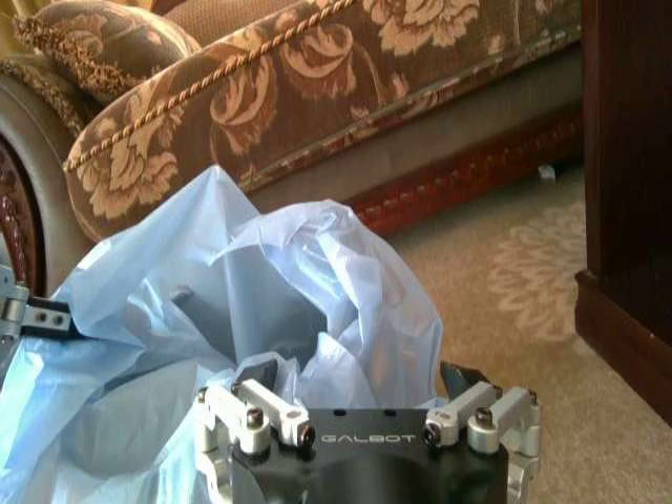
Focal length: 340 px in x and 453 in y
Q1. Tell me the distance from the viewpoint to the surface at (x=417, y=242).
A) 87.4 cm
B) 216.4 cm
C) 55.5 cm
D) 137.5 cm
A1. A)

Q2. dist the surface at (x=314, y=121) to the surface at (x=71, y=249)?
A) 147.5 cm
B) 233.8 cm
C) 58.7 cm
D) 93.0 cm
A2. C)

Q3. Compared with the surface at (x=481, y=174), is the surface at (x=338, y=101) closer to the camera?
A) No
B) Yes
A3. B)

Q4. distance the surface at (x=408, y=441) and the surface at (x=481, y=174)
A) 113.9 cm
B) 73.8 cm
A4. B)

